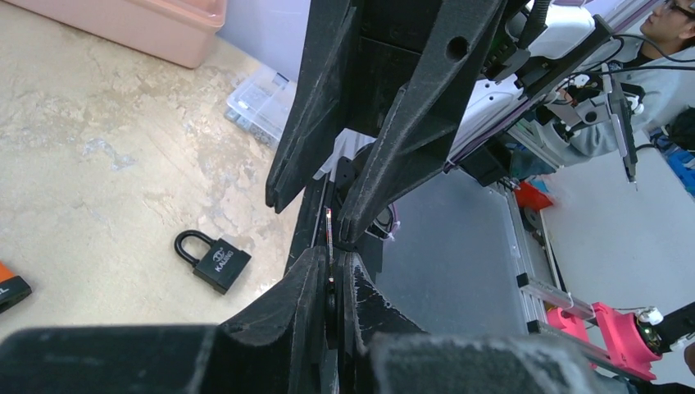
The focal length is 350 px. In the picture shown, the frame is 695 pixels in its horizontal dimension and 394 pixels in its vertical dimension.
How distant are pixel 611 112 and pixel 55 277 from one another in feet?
2.776

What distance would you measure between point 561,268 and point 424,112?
288.9 centimetres

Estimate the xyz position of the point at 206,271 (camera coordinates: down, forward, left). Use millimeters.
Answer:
(85, 415, 172)

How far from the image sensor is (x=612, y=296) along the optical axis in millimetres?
2201

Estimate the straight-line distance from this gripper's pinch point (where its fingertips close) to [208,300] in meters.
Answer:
0.334

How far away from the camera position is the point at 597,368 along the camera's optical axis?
81.4 centimetres

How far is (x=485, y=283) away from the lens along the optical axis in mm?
739

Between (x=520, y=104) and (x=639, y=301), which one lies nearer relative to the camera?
(x=520, y=104)

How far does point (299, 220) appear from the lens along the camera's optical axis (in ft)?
1.842

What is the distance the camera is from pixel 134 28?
0.510 m

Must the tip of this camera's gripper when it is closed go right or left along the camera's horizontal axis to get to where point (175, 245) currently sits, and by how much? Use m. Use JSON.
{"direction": "left", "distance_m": 0.205}

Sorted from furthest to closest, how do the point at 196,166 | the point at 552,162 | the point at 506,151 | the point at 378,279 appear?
the point at 552,162 > the point at 506,151 > the point at 378,279 > the point at 196,166

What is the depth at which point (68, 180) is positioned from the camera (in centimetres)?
40.2

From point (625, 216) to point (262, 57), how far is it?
8.559ft

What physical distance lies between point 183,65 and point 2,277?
0.398 m

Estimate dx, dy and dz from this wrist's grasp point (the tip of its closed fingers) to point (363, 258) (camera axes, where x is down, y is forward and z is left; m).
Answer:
(0.075, 0.435, -0.026)

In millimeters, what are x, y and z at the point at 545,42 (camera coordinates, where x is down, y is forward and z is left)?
(-176, 396, -218)

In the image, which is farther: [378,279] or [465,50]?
[378,279]

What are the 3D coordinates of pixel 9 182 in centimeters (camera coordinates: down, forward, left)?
(-1.7, 37.0, 36.2)

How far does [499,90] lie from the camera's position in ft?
1.595

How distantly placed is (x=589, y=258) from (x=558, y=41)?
2.517m

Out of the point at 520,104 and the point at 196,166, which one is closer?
the point at 196,166

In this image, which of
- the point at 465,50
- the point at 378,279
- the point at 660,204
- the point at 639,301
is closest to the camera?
the point at 465,50

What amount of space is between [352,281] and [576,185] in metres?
3.167

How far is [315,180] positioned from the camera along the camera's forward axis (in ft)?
2.054

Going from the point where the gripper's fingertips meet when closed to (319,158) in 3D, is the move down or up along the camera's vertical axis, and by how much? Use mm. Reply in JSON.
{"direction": "up", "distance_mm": 42}

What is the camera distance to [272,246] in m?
0.511
